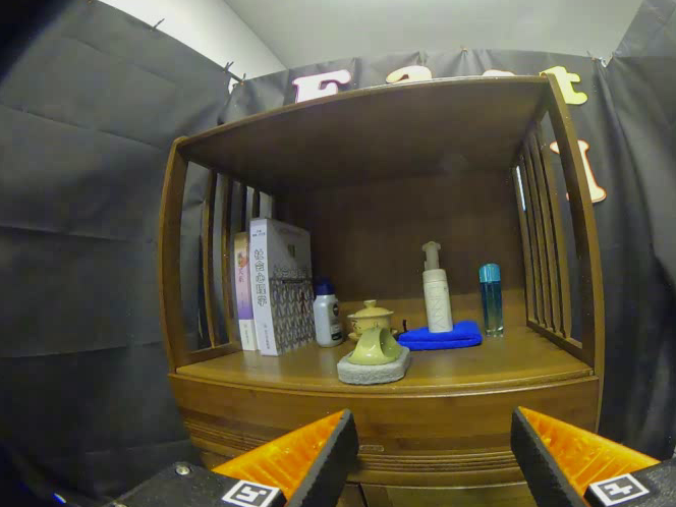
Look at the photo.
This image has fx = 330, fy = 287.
| true distance the spot at x=663, y=258 to the spot at x=311, y=53 | 117 inches |
| the spot at x=607, y=92–the spot at x=344, y=282 distance | 55 inches |
| the spot at x=344, y=282 depth from viewpoint | 28 inches |
| camera-to-spot at x=663, y=258 distance | 27 inches |
| depth reading for the spot at x=520, y=59 | 43 inches |
| depth order the spot at x=411, y=160 vs the spot at x=607, y=92 - farther | the spot at x=607, y=92 |
| the spot at x=520, y=59 distance from the spot at x=411, y=160 | 45 inches |
